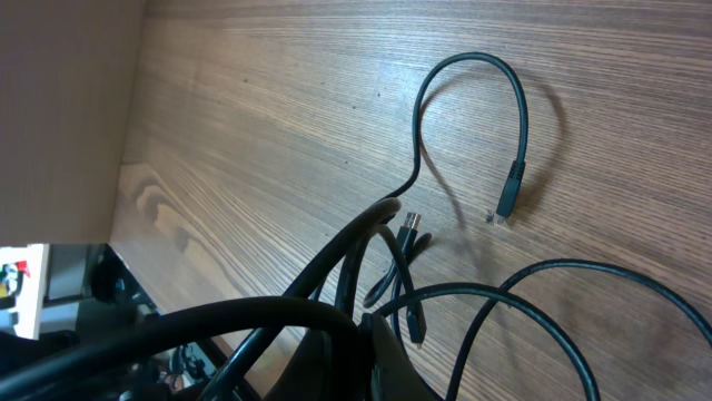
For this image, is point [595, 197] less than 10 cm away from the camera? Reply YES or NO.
NO
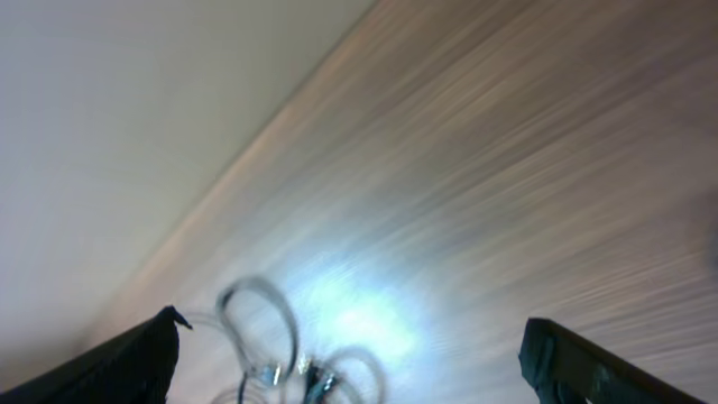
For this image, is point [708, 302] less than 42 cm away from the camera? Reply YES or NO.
YES
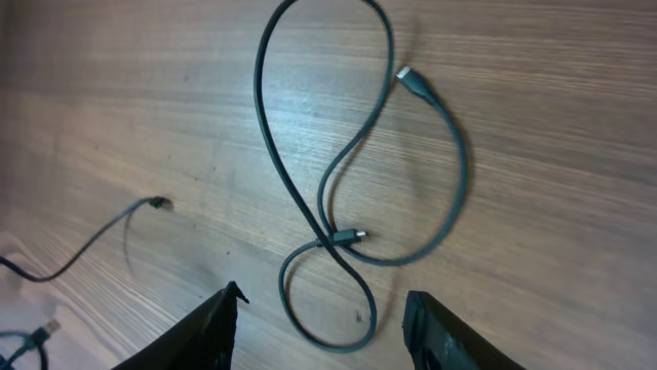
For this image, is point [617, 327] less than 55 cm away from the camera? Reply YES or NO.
YES
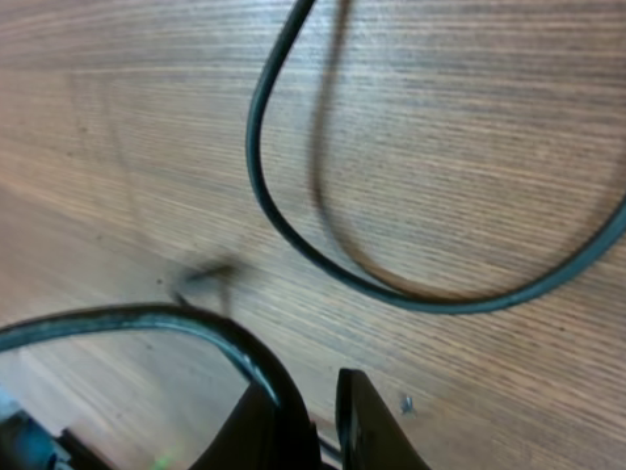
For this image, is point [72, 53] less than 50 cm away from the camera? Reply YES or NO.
YES
